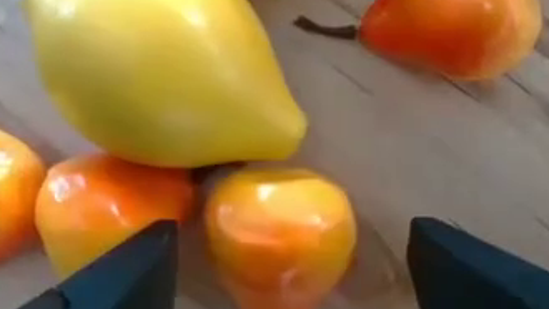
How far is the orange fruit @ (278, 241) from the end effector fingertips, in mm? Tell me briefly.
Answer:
Distance from the fingertips to the orange fruit @ (278, 241): 8 millimeters.
